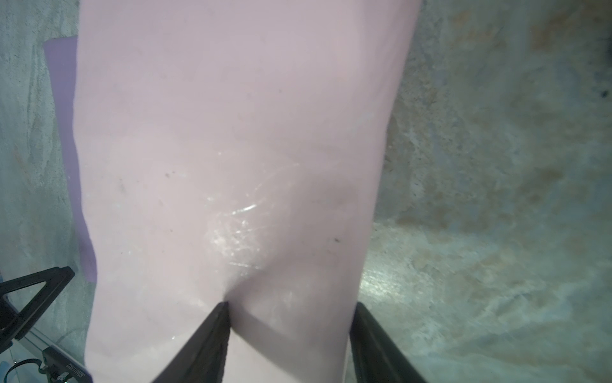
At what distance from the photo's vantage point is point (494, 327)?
0.397 ft

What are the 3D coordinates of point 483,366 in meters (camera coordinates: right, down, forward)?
(0.115, 0.096, 0.127)

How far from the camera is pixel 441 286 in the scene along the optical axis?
0.127m

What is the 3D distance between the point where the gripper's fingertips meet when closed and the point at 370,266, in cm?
7.1

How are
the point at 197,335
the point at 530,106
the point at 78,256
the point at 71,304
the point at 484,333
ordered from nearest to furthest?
1. the point at 197,335
2. the point at 530,106
3. the point at 484,333
4. the point at 78,256
5. the point at 71,304

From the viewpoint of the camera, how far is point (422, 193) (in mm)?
122

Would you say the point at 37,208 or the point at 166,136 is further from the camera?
the point at 37,208

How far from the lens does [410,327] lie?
0.454ft

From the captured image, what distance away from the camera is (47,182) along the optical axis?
286mm

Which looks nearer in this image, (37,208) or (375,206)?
(375,206)

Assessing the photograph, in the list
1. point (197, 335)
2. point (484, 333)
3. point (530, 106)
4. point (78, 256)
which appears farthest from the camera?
point (78, 256)

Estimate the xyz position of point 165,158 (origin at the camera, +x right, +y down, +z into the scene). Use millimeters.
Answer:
(-45, -11, 77)

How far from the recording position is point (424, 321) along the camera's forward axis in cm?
13.5

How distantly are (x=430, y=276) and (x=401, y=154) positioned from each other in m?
0.071

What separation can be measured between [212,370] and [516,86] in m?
0.168

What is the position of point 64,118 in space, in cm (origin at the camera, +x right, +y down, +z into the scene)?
(-25.4, -7.7, 24.1)

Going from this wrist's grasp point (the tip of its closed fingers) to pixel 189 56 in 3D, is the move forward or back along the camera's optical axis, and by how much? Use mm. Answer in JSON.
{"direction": "back", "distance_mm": 25}

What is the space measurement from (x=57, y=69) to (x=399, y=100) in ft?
1.105

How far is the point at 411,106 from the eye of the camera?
116 millimetres

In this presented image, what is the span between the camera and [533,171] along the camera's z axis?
10.2 cm

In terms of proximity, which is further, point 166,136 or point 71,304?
point 71,304

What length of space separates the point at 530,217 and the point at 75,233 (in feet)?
1.450

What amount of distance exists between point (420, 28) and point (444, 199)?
0.084 metres

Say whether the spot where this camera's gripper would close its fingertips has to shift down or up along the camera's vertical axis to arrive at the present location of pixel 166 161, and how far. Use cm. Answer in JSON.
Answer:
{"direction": "up", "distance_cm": 6.1}

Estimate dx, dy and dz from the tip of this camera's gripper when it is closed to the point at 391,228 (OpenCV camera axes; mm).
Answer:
(63, -29, 37)

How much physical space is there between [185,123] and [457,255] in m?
0.150

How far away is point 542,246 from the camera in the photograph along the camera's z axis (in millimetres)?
106
